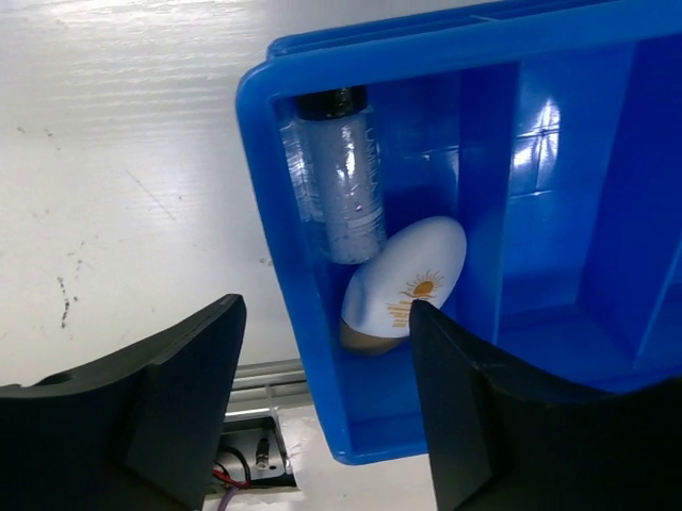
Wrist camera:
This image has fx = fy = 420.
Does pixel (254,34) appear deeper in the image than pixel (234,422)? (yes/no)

no

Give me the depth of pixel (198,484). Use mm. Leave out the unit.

108

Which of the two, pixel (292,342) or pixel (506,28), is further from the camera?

pixel (292,342)

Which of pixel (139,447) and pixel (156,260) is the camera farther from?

pixel (156,260)

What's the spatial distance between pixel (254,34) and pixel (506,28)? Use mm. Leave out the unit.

111

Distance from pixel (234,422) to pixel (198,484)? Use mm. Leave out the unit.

222

